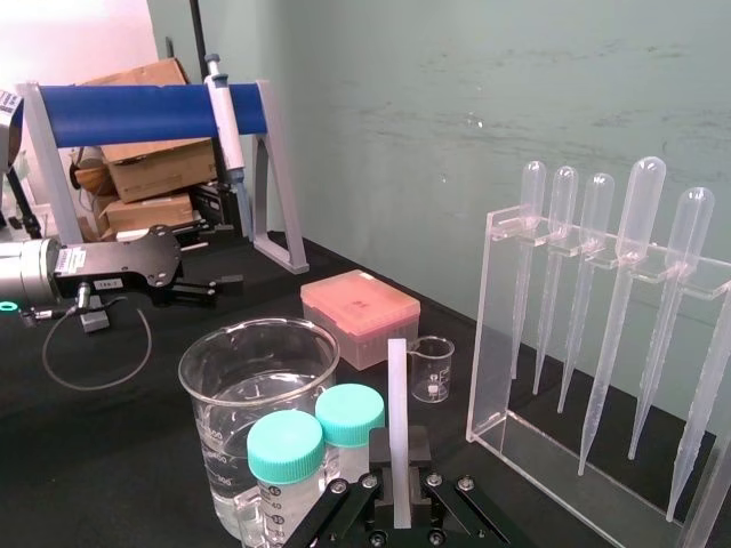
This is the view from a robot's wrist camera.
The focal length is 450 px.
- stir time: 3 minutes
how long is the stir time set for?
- 3 minutes
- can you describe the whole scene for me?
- it's a lab-style setup on a black table against a pale green wall, with beakers, capped tubes, a small plastic box and a clear rack of plastic droppers. another robot arm reaches in from the left, near a stand with a pipette hanging on it. some cardboard boxes are piled up in the background.
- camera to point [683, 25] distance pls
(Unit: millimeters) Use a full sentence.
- Looking through the camera, point [683, 25] is about 523mm away.
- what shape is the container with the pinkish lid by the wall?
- it's a rectangular box with rounded corners.
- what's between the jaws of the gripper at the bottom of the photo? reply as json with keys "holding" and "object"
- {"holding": true, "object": "thin pale white upright stick"}
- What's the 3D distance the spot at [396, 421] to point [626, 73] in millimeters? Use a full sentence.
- The distance from the spot at [396, 421] to point [626, 73] is 627mm.
